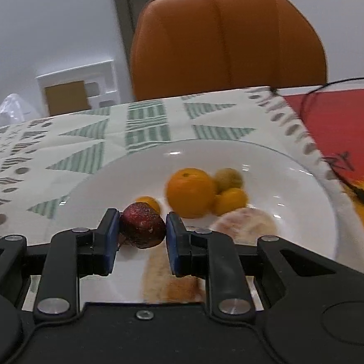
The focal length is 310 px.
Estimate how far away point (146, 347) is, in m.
0.05
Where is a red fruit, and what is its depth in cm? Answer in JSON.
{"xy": [142, 226], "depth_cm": 12.7}
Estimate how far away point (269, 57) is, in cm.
69.8
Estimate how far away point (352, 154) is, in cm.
28.9
